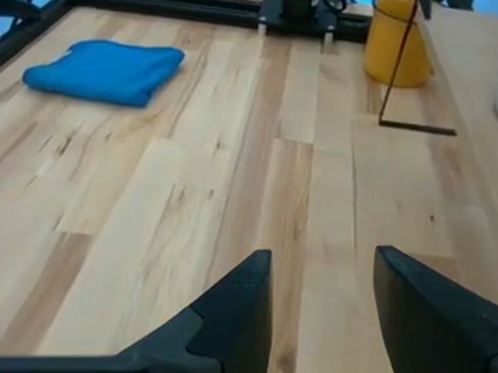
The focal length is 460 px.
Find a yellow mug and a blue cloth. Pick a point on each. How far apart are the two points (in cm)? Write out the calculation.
Yellow mug: pixel (395, 4), depth ~ 62.0 cm
Blue cloth: pixel (109, 71), depth ~ 56.1 cm
Gap across the image ~ 38.5 cm
Depth gap = 62.0 - 56.1 = 5.9 cm
Straight-line distance = sqrt(gap across the image**2 + depth gap**2) = sqrt(38.5**2 + 5.9**2) = 38.9 cm
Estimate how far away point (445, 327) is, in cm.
6.9
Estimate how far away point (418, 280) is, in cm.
8.5
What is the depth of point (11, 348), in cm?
30.3
